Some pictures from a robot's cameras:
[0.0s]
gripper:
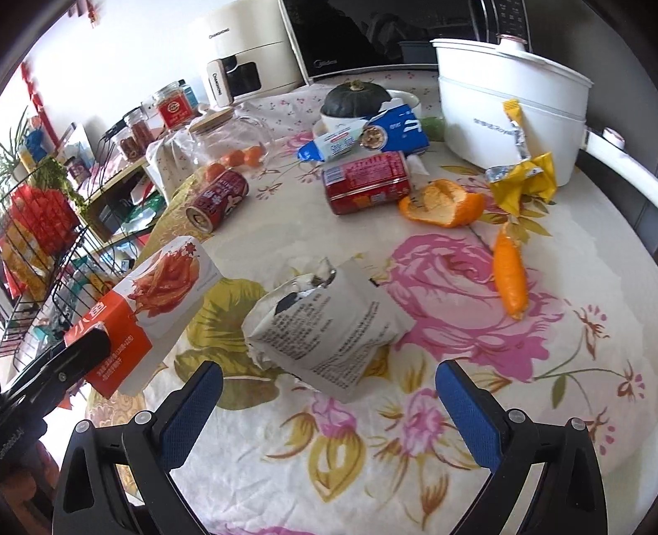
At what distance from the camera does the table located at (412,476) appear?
From where the picture was taken, the table located at (412,476) is about 4.2 in away.
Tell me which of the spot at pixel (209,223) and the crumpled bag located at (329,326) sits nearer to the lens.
Between the crumpled bag located at (329,326) and the spot at pixel (209,223), the nearer to the camera turns out to be the crumpled bag located at (329,326).
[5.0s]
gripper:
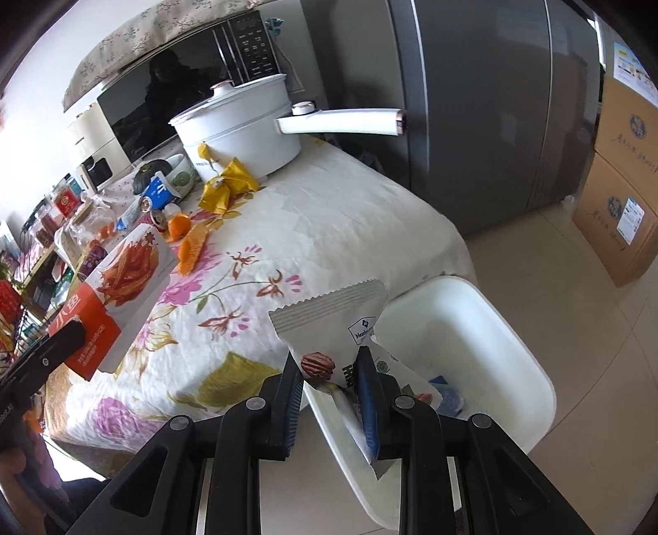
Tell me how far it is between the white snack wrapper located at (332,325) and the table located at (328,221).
The straight-line distance between the white snack wrapper located at (332,325) and the table located at (328,221) is 8.8 in.
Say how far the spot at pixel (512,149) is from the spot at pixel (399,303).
Straight-line distance, the spot at pixel (512,149) to the spot at pixel (399,303): 19.5 in.
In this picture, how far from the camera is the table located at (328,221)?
The z-distance from the camera to the table located at (328,221) is 12.4 in.
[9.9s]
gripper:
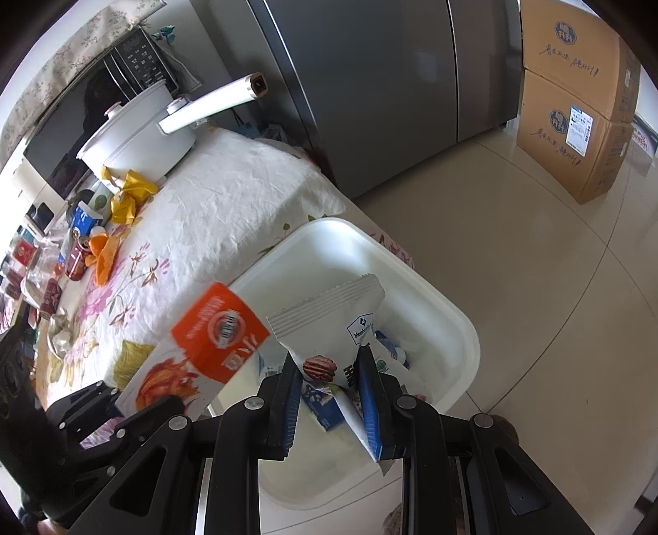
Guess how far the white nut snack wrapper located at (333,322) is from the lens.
The z-distance from the camera to the white nut snack wrapper located at (333,322) is 4.3 in.
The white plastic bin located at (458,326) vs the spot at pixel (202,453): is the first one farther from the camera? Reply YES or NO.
YES.
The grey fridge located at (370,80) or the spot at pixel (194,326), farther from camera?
Seen from the camera, of the grey fridge located at (370,80) and the spot at pixel (194,326) the further one is the grey fridge located at (370,80).
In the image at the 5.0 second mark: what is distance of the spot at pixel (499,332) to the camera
Measured from the camera, the spot at pixel (499,332) is 9.1 in away.
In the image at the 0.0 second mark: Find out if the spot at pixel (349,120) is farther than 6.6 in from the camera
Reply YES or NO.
YES.
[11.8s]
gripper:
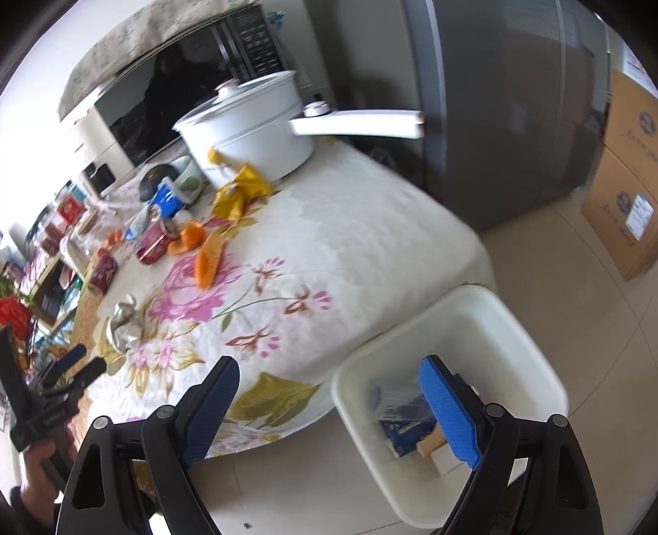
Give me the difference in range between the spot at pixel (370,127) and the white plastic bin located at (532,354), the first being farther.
Depth-wise, the spot at pixel (370,127) exceeds the white plastic bin located at (532,354) by 4.1 in.
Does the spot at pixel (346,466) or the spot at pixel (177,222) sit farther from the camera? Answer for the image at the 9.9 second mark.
Of the spot at pixel (346,466) and the spot at pixel (177,222), the one with the larger depth is the spot at pixel (346,466).
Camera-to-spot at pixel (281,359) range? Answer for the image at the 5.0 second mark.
The range from the camera to the spot at pixel (281,359) is 9.2 in.
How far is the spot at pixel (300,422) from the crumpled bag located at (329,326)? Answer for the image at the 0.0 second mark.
The crumpled bag located at (329,326) lies at a distance from the spot at pixel (300,422) of about 2.8 in.
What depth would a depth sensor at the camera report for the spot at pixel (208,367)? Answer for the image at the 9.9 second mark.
The estimated depth of the spot at pixel (208,367) from the camera is 5.8 in.
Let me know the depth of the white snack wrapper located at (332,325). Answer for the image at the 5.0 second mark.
The estimated depth of the white snack wrapper located at (332,325) from the camera is 4.2 in.
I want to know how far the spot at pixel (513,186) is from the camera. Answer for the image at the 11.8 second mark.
The spot at pixel (513,186) is at a depth of 19.3 in.
